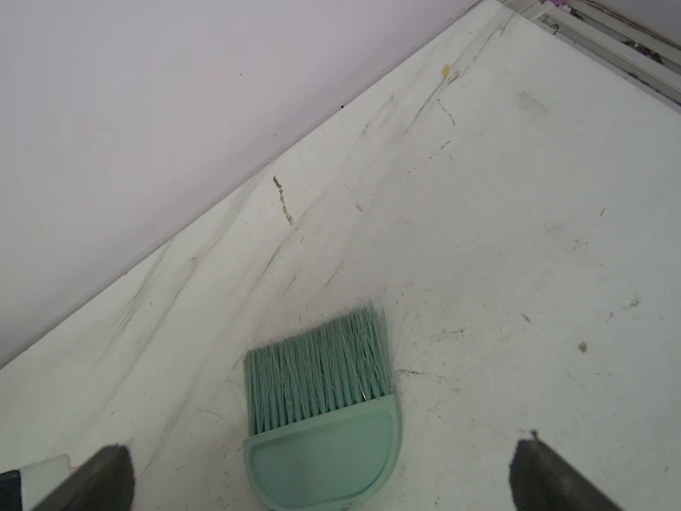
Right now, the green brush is 20.6 centimetres from the gripper tips.
